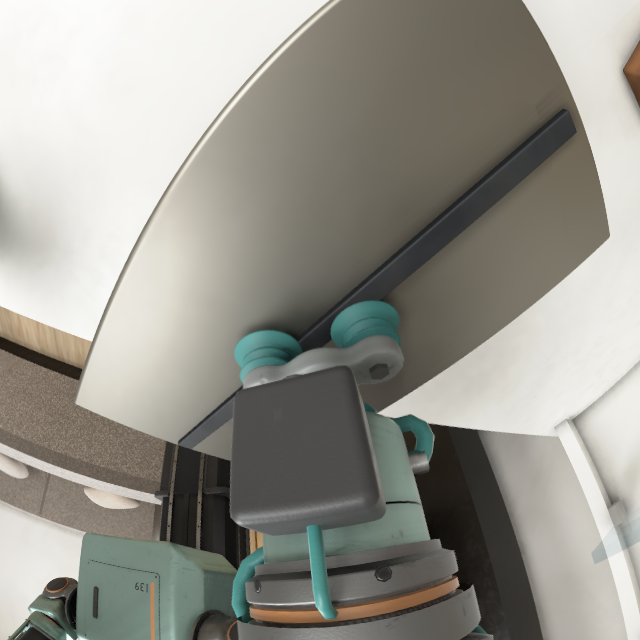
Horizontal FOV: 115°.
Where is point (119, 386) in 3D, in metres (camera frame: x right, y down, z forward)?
(-0.120, 0.040, 0.162)

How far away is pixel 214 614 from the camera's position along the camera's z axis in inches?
13.44

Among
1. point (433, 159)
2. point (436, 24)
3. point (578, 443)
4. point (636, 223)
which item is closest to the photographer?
point (436, 24)

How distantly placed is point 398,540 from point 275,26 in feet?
0.790

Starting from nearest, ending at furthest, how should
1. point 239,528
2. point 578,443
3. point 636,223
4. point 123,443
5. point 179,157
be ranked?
point 179,157
point 636,223
point 578,443
point 123,443
point 239,528

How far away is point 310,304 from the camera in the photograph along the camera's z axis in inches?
5.42

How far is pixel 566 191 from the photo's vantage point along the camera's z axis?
10.8 centimetres

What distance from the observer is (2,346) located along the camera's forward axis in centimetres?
131.1

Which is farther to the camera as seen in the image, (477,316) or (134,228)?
(134,228)

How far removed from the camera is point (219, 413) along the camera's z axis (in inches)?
7.16

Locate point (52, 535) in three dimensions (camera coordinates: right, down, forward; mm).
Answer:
(-2255, 1817, 1546)

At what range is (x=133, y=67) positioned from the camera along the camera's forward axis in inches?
5.07

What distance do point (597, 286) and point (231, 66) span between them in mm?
464

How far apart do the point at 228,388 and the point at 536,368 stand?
0.458 m

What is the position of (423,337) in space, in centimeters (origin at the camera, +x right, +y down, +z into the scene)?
(5.5, 0.9, 16.2)

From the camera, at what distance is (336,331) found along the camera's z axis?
14.3 cm

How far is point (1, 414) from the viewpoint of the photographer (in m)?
1.056

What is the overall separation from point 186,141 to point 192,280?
4.60 inches

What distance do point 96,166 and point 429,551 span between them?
27.1cm

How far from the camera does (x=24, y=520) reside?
1.457 m

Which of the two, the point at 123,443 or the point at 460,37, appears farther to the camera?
the point at 123,443

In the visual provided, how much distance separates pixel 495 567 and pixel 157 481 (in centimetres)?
159.0

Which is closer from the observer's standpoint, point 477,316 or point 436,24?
point 436,24
